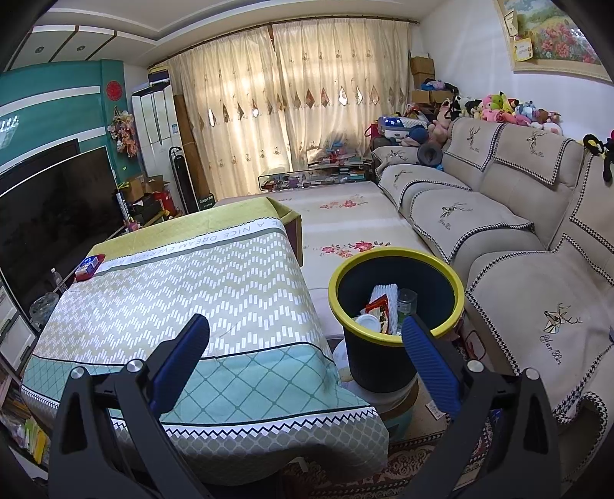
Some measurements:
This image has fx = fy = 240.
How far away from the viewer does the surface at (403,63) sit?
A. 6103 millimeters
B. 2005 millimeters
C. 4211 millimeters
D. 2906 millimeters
B
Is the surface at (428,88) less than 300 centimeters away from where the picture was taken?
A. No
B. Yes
B
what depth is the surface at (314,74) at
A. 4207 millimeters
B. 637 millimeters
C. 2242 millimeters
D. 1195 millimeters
C
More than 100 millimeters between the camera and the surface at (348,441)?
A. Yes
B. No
A
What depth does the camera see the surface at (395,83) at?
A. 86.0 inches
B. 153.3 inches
A
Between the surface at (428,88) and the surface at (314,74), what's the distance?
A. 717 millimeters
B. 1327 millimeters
B
